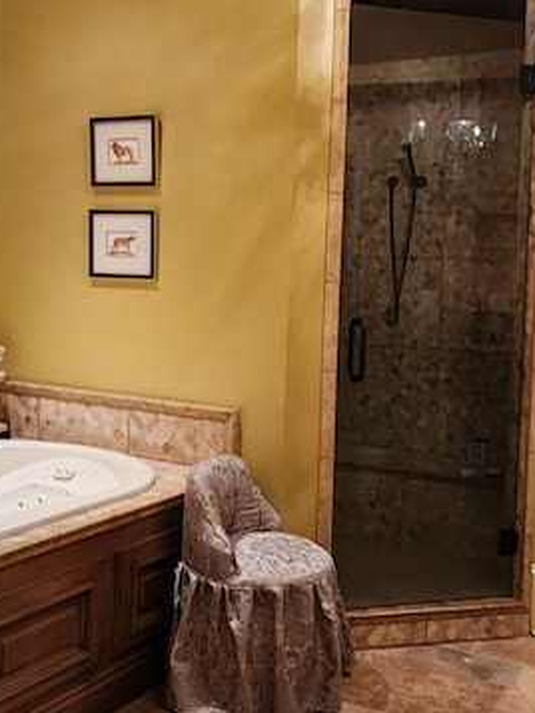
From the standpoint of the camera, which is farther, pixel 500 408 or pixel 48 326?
pixel 500 408

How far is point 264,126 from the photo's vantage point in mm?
3424

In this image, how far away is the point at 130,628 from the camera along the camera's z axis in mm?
3092

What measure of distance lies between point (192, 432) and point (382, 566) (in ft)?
3.92

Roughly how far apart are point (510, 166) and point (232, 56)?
1.91m

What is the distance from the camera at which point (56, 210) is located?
3.93 metres

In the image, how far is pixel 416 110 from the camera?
5058 mm

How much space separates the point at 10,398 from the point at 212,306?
1.03m

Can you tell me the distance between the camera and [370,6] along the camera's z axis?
5.08 meters

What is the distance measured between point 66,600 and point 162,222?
4.88ft

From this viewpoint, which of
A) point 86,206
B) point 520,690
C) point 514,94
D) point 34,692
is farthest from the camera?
point 514,94

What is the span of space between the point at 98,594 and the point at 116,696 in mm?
356

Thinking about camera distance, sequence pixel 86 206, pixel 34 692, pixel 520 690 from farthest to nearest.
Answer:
pixel 86 206 → pixel 520 690 → pixel 34 692

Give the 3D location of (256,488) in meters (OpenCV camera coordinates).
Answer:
(-0.04, 0.46, 3.46)

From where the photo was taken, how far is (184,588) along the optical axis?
306 centimetres

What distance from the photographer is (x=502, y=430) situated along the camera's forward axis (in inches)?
192

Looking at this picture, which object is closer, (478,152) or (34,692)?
(34,692)

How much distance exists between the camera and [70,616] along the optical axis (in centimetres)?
284

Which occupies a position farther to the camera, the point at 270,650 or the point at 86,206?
the point at 86,206

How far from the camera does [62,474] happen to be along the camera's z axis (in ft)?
11.9

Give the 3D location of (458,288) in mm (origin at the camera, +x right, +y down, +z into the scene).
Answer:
(991, -356, 5027)

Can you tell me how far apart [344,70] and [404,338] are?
6.76 ft

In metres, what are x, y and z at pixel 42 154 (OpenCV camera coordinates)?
(-0.91, -0.82, 3.93)
